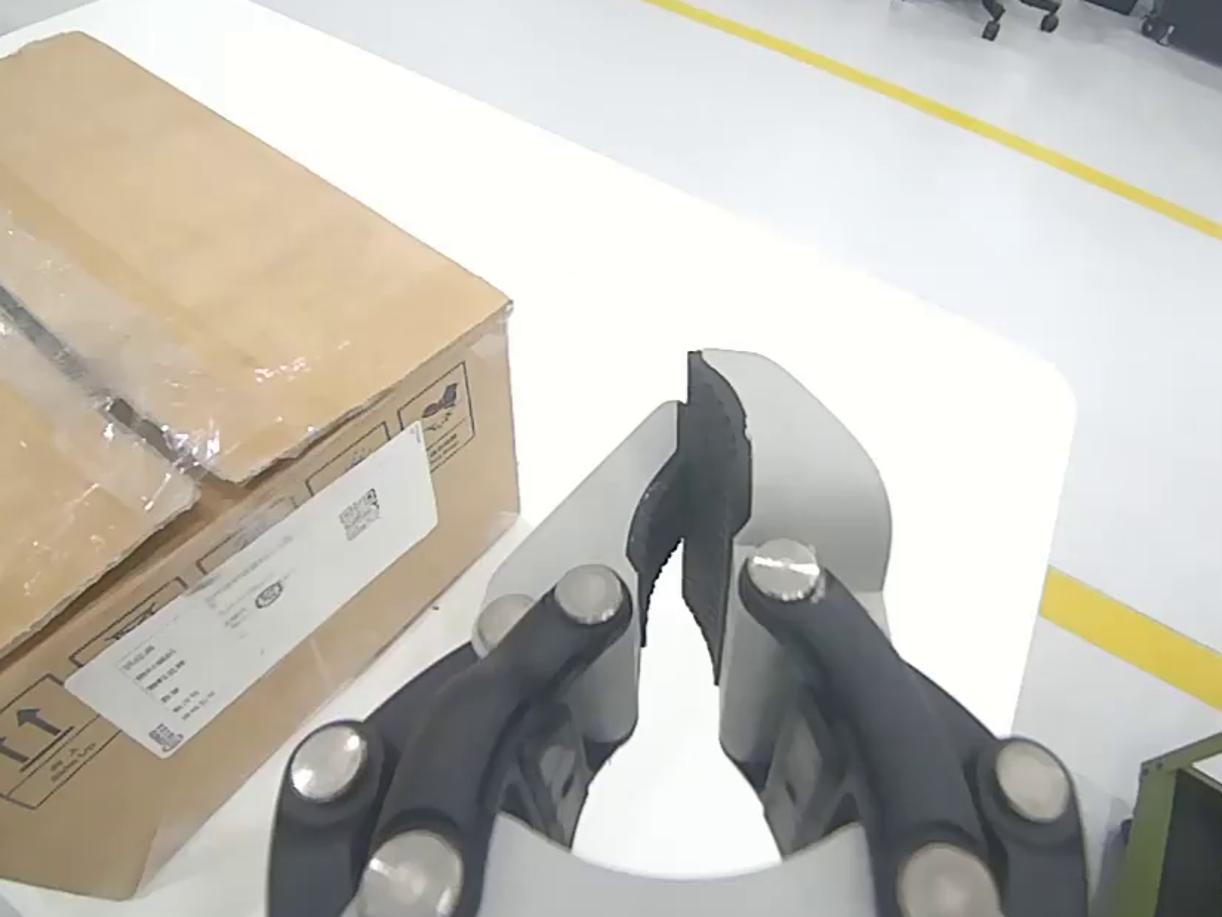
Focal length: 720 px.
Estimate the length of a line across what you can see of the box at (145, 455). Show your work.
Real size ≈ 30.2 cm
Endpoints: (145, 71), (145, 877)
Apparent size = 877 − 71 = 806 px
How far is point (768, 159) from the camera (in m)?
1.64
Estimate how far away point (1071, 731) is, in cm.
99.8
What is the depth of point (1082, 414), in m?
1.35
